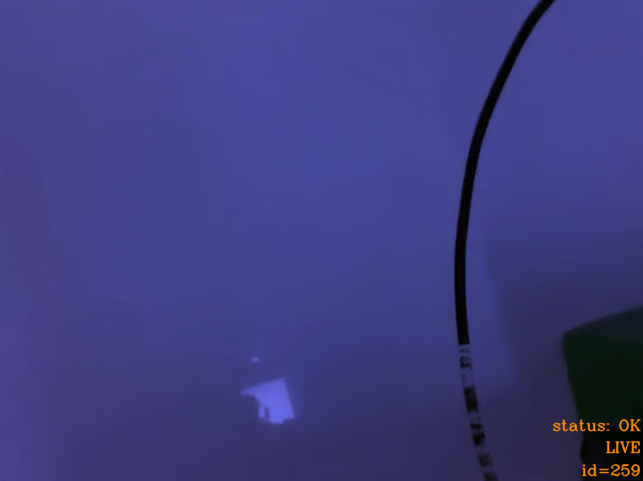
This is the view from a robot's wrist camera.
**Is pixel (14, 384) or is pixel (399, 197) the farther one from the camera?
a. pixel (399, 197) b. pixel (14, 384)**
a

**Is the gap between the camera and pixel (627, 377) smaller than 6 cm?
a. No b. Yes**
a

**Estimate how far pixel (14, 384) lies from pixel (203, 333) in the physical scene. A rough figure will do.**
3 cm

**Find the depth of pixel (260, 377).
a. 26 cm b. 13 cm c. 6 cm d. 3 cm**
b

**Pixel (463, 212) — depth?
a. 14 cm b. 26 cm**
a

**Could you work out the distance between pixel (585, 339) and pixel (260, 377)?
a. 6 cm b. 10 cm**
a

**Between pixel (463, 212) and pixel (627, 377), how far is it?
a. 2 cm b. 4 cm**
b

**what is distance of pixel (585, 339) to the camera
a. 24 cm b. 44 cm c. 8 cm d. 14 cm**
d

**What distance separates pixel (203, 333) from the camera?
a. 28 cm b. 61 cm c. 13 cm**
c

